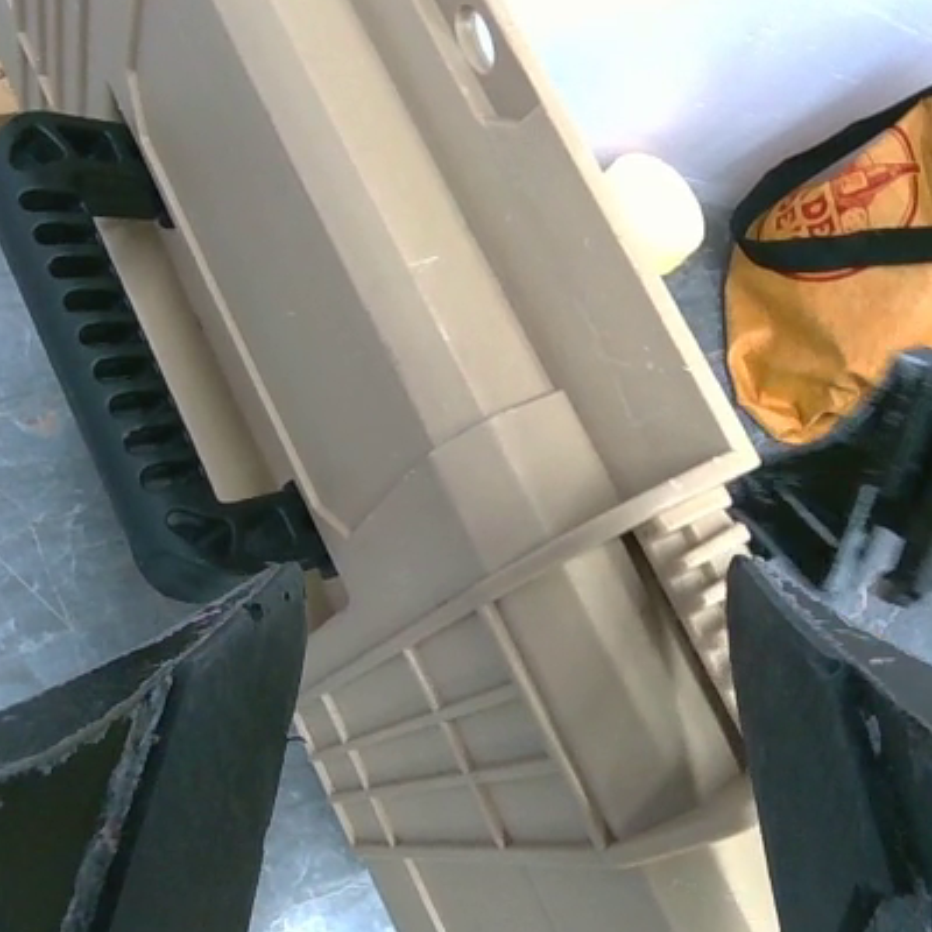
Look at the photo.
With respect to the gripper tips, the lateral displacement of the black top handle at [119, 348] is 4.0 in left.
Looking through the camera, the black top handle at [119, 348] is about 9.1 in away.
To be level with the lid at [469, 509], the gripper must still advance 1.1 in.
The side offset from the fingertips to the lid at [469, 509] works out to 0.4 in left.
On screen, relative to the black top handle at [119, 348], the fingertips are lower.
